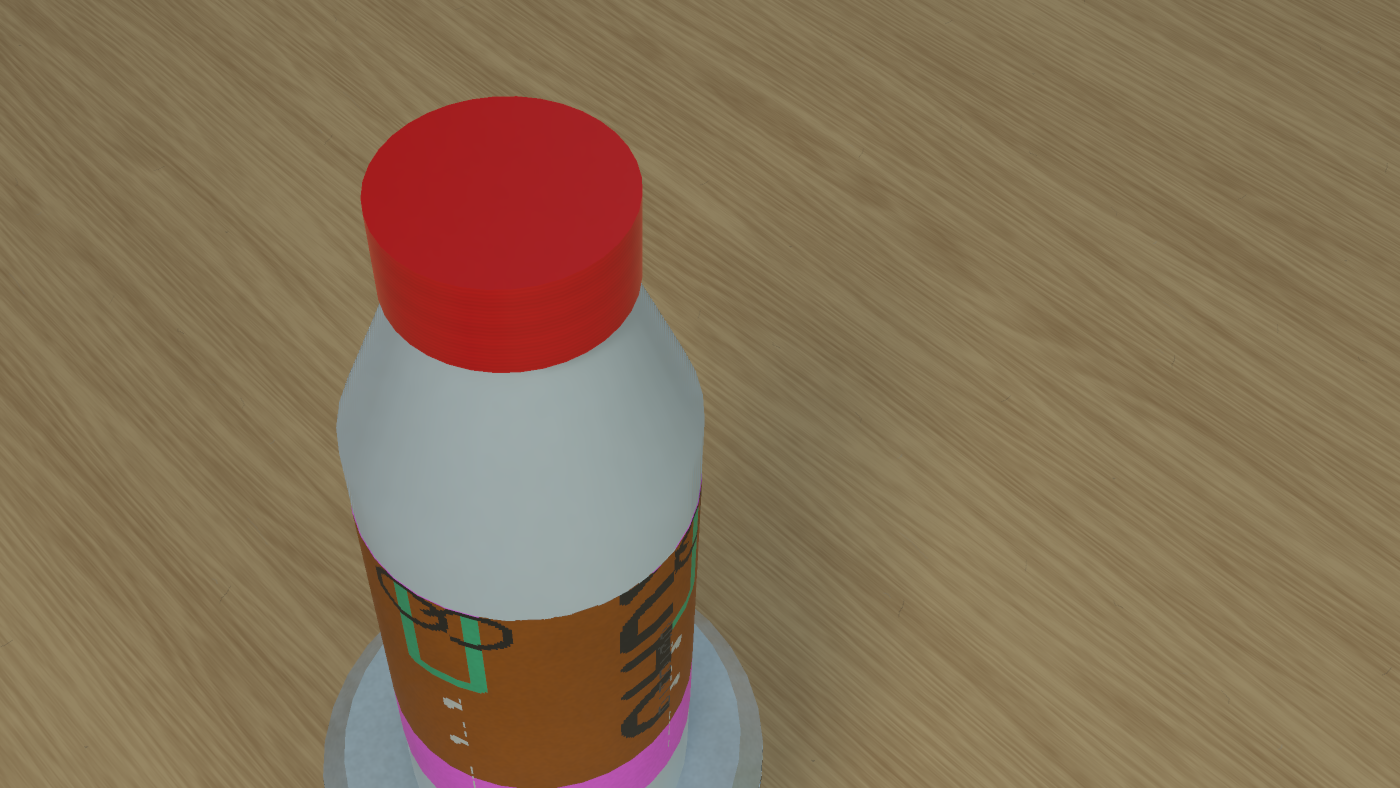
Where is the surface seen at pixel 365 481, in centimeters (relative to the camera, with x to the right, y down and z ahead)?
(-4.0, 1.0, 18.9)

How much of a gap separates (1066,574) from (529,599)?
39.3cm

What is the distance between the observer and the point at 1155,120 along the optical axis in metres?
0.709

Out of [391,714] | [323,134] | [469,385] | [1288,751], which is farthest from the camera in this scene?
[323,134]

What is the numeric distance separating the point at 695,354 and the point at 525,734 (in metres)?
0.400

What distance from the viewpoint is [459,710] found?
21.6 cm

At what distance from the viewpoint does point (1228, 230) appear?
66.6cm

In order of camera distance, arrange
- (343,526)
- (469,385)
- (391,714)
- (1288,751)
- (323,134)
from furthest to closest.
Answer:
1. (323,134)
2. (343,526)
3. (1288,751)
4. (391,714)
5. (469,385)

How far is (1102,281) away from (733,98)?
0.182 meters

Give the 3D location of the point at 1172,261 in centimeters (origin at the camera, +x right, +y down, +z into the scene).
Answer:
(19.3, -5.4, 65.3)

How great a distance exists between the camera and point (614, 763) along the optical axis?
0.232 meters

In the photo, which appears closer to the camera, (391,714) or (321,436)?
(391,714)

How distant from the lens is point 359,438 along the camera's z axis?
7.45 inches

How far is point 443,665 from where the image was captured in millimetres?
208

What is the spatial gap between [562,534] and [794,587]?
14.53 inches

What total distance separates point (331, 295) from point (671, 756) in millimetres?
414

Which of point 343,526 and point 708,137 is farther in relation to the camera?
point 708,137

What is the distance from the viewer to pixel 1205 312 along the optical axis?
635 millimetres

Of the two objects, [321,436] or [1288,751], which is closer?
[1288,751]

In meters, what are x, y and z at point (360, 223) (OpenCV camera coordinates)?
(-0.139, -0.070, 0.652)

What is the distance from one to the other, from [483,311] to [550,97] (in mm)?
557

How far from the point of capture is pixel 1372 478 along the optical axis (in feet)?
1.919

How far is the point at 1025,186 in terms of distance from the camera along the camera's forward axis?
679 mm
